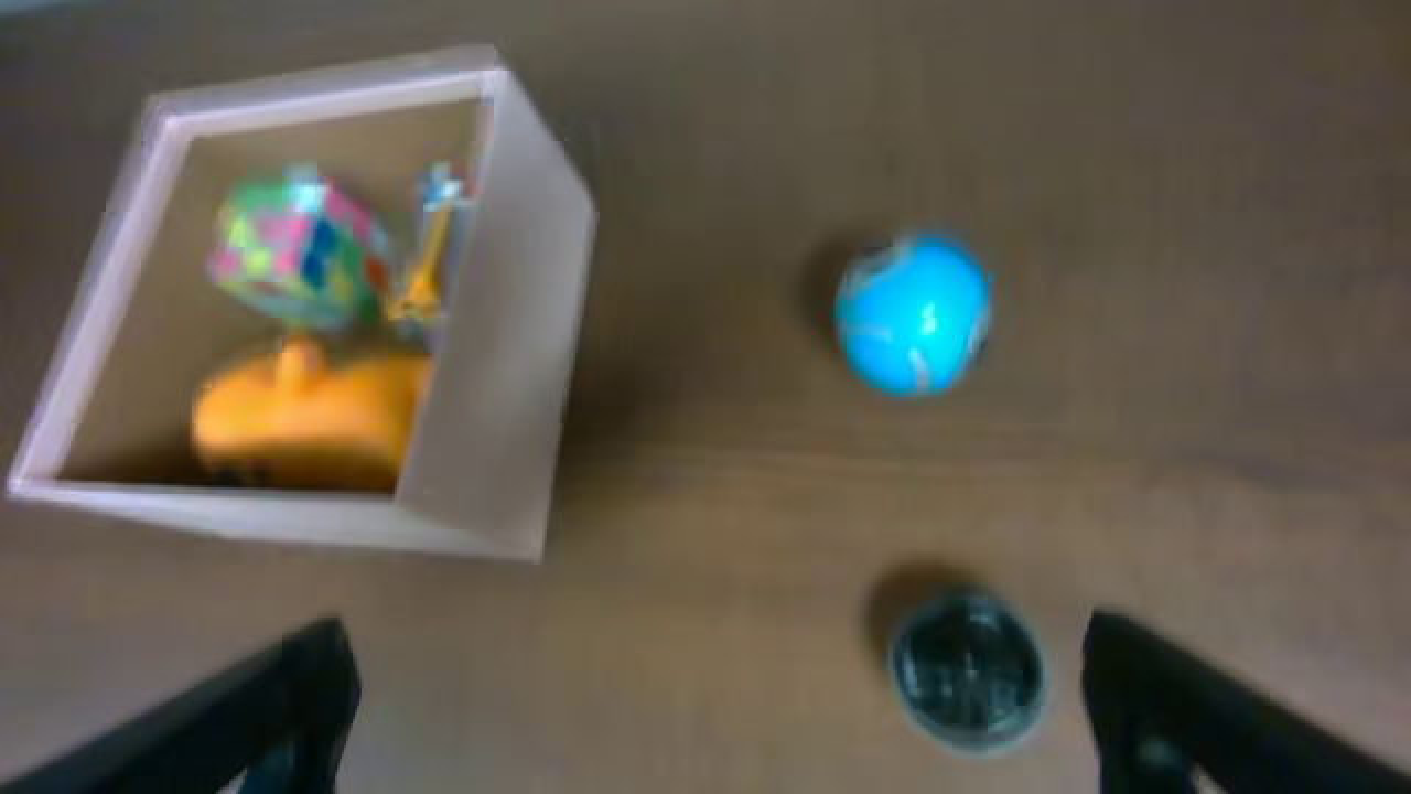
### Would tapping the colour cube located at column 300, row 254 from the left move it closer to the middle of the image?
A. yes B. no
A

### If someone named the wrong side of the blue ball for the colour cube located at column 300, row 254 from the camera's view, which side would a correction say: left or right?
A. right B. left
B

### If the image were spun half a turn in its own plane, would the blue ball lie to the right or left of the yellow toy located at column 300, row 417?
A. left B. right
A

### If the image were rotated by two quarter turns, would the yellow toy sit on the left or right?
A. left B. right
B

